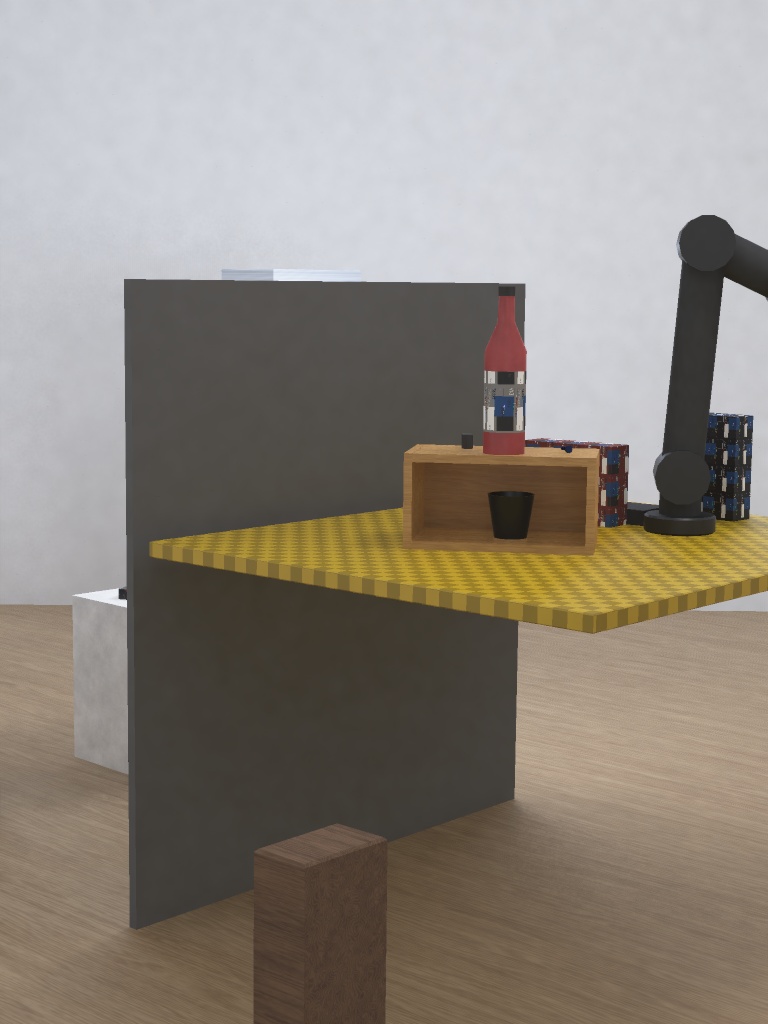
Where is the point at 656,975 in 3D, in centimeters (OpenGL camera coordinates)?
(49.4, -84.0, -313.3)

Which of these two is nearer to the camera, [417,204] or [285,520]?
[285,520]

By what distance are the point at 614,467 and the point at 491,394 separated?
17.60 inches

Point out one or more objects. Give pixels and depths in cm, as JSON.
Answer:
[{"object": "bottle", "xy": [505, 383], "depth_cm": 309.7}]

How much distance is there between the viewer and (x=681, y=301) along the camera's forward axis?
3.339 meters

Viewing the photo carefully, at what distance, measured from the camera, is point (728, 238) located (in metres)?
3.276

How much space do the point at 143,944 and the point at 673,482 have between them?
1.339m

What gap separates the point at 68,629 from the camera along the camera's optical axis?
616.9 cm

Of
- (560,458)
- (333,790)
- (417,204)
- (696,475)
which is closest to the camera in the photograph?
(560,458)

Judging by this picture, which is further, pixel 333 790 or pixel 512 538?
pixel 333 790

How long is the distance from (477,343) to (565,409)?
2667mm

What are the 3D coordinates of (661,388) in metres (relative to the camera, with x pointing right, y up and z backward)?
(1.050, 0.467, -6.543)

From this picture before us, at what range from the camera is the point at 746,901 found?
3.515 m

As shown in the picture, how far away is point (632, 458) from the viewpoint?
6.577 meters

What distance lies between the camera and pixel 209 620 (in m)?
3.390

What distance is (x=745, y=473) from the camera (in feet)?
11.751

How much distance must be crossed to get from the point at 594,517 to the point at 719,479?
1.932ft

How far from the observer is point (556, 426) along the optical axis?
21.517 feet
